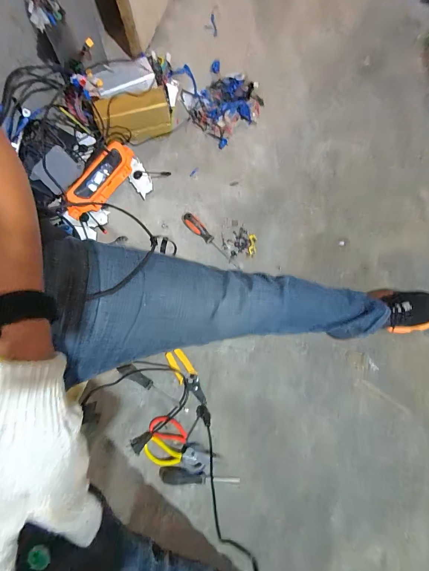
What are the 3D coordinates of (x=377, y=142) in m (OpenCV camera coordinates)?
(0.539, -0.473, 0.952)

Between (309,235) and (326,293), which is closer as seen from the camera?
(326,293)

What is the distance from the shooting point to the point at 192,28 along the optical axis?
1.034 m

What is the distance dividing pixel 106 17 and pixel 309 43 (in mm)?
765

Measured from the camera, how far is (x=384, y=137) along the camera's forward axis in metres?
0.948

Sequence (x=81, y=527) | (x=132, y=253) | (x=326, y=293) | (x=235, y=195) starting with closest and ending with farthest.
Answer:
1. (x=81, y=527)
2. (x=132, y=253)
3. (x=326, y=293)
4. (x=235, y=195)

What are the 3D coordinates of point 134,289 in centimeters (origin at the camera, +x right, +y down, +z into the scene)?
(-10.3, 0.5, 37.0)

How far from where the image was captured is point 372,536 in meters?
0.641

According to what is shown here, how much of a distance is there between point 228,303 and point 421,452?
2.139 feet

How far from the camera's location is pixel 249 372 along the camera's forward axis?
0.814 metres

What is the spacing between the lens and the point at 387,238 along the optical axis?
0.835m

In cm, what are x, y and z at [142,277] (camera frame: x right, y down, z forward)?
(-9.5, -1.1, 38.2)

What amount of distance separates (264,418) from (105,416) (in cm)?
41.7

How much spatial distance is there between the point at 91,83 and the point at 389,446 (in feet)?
4.009

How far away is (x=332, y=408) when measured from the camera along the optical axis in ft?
2.464

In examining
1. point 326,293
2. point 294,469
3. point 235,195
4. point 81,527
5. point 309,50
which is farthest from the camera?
point 309,50

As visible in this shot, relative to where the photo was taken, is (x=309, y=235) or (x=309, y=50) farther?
(x=309, y=50)

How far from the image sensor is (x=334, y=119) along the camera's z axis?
966mm

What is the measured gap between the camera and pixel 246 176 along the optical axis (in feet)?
2.987

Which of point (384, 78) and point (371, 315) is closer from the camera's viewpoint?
point (371, 315)

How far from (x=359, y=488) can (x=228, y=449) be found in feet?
1.033

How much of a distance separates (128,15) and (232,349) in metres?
1.043

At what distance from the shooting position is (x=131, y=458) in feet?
2.356
